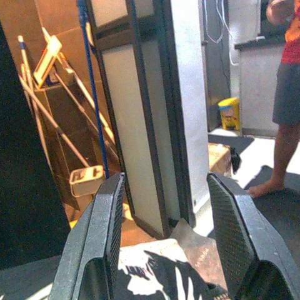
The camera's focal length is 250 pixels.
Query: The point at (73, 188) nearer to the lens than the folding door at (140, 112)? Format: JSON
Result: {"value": false}
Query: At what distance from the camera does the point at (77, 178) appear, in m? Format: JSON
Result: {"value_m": 1.251}
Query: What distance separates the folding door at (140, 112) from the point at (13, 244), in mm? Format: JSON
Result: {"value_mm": 668}
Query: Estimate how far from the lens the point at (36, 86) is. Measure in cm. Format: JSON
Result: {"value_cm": 126.1}
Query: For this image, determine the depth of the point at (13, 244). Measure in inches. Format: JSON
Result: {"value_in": 15.4}
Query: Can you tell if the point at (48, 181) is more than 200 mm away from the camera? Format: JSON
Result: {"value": true}
